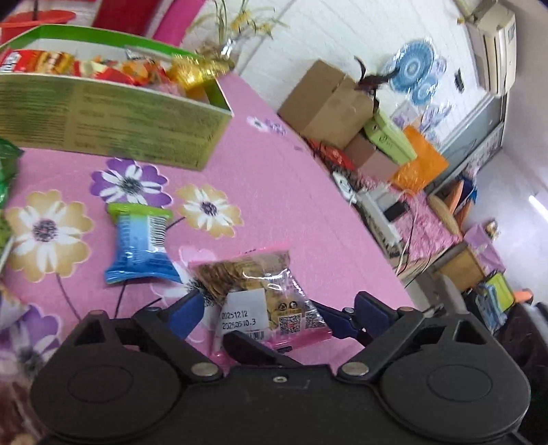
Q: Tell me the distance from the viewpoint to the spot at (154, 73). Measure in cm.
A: 20.8
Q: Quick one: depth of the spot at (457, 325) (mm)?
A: 72
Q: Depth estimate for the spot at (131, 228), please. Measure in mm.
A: 133
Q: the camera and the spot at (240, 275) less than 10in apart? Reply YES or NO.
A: YES
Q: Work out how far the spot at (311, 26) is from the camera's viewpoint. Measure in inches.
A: 22.8
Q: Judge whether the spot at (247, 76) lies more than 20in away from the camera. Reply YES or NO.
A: YES
